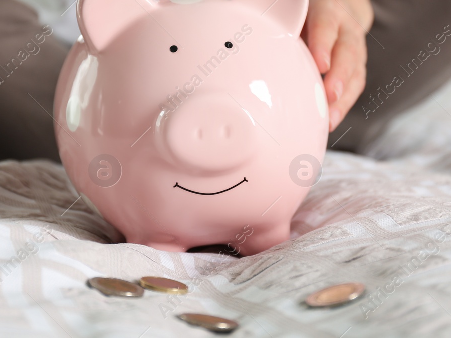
The coin @ (335, 295) is how far from the camera? Reply in plain English.
Answer:
That's 424 millimetres.
Estimate the camera's range to the grey trousers. Reply in plain English.
Answer:
Depth: 693 millimetres.
How long would the coin @ (335, 295) be if I held it up to a ruler? Reply in plain English.
Answer:
It comes to about 26 millimetres.
